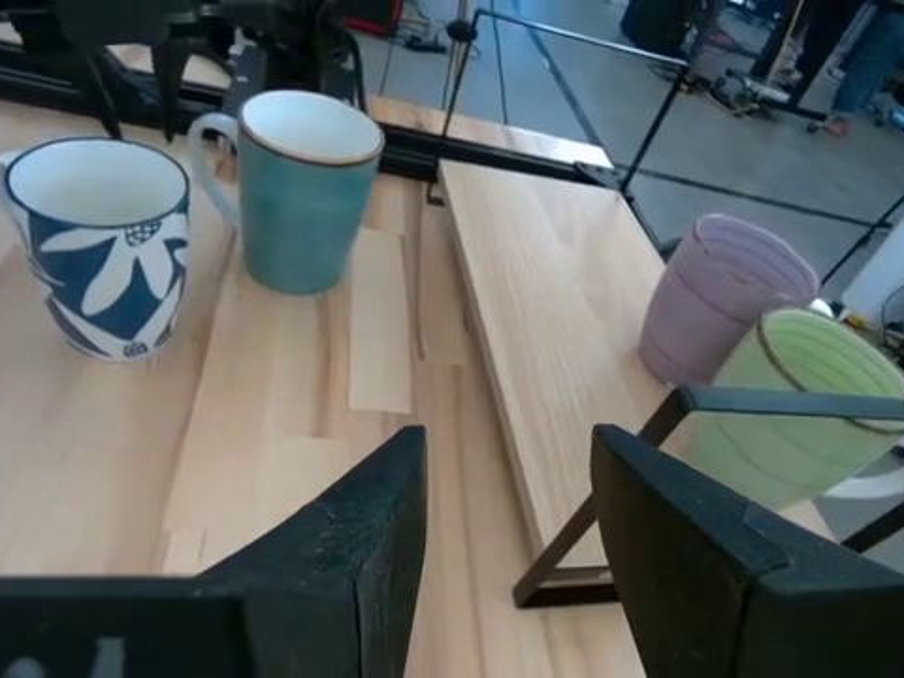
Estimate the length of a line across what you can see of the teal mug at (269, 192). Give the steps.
Physical span ≈ 13.0 cm
Opposite edges: (245, 266), (303, 91)
Span in the image = √((303 − 245)² + (266 − 91)²) = 184 px
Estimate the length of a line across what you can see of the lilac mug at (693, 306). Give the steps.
Physical span ≈ 11.0 cm
Opposite edges: (640, 337), (792, 250)
Span in the image = √((792 − 640)² + (337 − 250)²) = 175 px
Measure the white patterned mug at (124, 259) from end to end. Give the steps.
Physical span ≈ 12.5 cm
Opposite edges: (69, 140), (163, 343)
Span in the image = √((163 − 69)² + (343 − 140)²) = 224 px
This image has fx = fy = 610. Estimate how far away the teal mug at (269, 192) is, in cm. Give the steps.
Distance = focal length × physical span ÷ span in the image = 610 × 13.0 ÷ 184 = 43.1 cm
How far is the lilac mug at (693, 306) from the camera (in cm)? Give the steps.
Distance = focal length × physical span ÷ span in the image = 610 × 11.0 ÷ 175 = 38.3 cm
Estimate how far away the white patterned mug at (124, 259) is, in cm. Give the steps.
Distance = focal length × physical span ÷ span in the image = 610 × 12.5 ÷ 224 = 34.0 cm
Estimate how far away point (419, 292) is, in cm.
50.0
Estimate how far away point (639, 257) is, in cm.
55.3
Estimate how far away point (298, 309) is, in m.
0.447
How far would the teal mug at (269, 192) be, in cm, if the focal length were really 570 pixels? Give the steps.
Distance = focal length × physical span ÷ span in the image = 570 × 13.0 ÷ 184 = 40.3 cm
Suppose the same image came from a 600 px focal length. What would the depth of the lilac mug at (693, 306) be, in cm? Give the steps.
Distance = focal length × physical span ÷ span in the image = 600 × 11.0 ÷ 175 = 37.7 cm
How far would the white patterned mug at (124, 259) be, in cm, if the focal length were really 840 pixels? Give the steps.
Distance = focal length × physical span ÷ span in the image = 840 × 12.5 ÷ 224 = 46.9 cm
